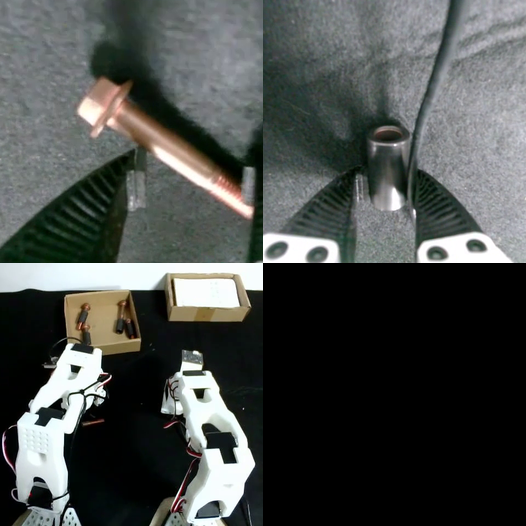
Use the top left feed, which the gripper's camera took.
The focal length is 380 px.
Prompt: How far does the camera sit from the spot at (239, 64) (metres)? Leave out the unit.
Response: 0.079

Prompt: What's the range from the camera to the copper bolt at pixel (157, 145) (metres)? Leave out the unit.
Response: 0.103

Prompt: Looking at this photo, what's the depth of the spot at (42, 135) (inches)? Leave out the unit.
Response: 5.8

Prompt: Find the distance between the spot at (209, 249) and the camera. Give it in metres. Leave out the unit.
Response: 0.136

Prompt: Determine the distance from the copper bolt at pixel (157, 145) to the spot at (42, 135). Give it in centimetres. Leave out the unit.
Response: 6.0

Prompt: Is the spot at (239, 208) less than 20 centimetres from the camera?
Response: yes

